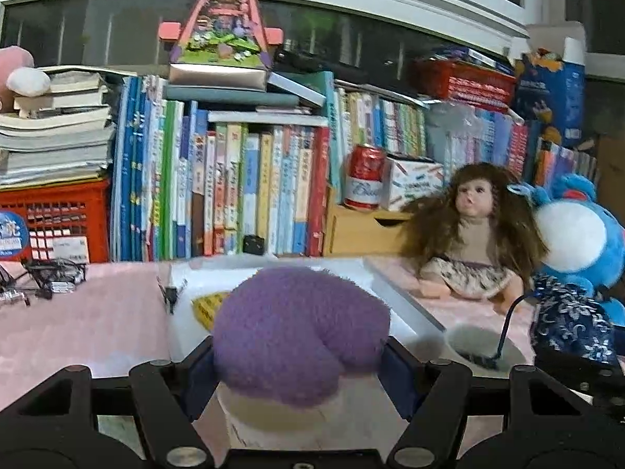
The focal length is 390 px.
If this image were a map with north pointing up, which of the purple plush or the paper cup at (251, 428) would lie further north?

the purple plush

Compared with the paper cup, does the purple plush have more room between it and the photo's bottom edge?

yes

